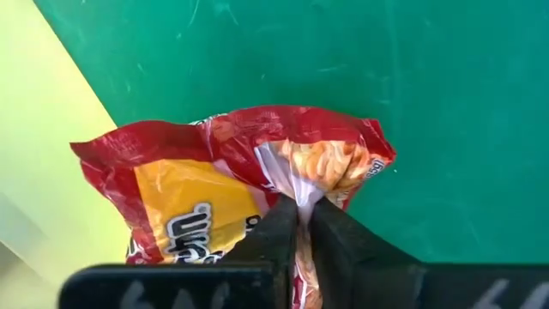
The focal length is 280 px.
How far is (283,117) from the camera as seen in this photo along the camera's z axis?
0.318ft

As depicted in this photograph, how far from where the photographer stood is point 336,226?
76 millimetres

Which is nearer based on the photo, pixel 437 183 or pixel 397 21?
pixel 397 21

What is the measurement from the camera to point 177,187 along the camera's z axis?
0.092 meters

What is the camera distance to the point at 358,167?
0.096m

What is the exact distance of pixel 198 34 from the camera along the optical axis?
104 millimetres

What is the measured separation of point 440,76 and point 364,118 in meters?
0.029

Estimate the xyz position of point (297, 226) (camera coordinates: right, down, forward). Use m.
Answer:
(0.007, 0.022, 0.089)

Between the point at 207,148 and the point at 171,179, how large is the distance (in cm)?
1.5

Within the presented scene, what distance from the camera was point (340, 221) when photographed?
79 millimetres

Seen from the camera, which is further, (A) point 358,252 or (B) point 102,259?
(B) point 102,259

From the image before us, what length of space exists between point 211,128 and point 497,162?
11.2 cm

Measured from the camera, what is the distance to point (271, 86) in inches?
4.34

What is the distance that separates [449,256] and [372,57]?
0.111 metres

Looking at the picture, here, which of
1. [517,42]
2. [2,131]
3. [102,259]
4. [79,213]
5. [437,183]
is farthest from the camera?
[102,259]

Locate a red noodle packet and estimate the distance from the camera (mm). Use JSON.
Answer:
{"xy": [214, 172], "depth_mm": 95}

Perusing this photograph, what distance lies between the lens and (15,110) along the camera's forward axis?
0.463 ft

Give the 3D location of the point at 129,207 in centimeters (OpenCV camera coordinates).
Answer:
(-4.8, 1.6, 9.0)
